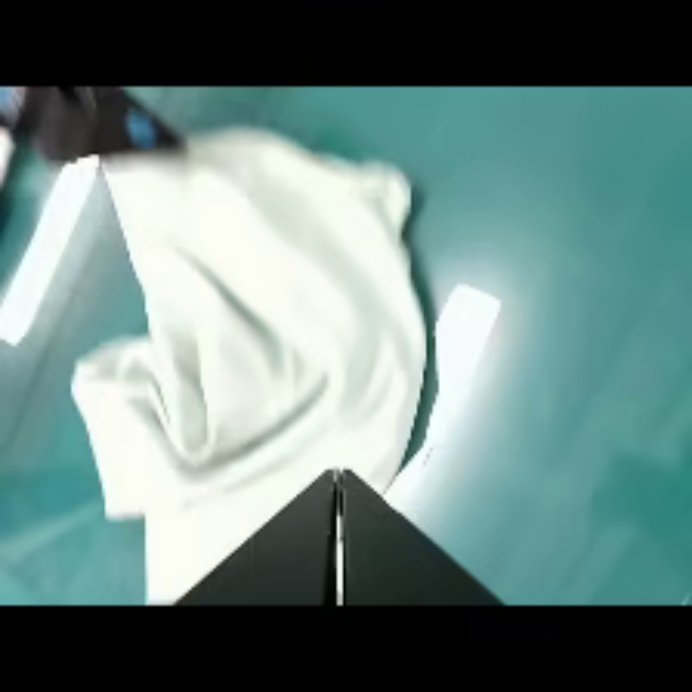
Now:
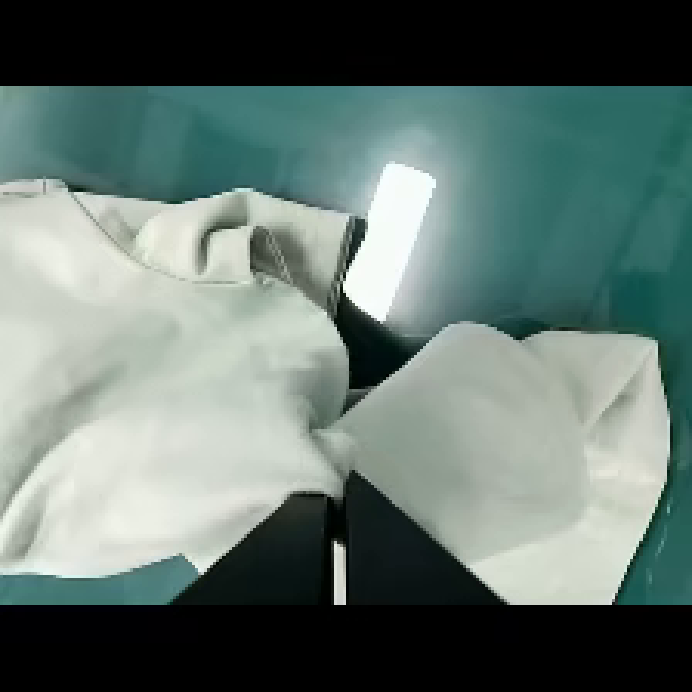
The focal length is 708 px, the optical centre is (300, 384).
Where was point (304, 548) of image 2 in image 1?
on the gripper
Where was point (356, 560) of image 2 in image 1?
on the gripper
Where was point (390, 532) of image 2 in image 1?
on the gripper
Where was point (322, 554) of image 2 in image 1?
on the gripper
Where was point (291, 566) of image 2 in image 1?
on the gripper
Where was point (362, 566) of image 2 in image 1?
on the gripper
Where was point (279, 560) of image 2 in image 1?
on the gripper
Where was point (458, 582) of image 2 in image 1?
on the gripper
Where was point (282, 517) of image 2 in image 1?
on the gripper
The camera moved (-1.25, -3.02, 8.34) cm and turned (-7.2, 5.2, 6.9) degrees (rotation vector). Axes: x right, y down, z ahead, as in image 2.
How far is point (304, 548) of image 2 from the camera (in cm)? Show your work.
In image 1: it moves with the camera, so can't triangulate
Depth ≈ 12.3 cm
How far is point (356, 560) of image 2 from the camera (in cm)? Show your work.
In image 1: it moves with the camera, so can't triangulate
Depth ≈ 12.1 cm
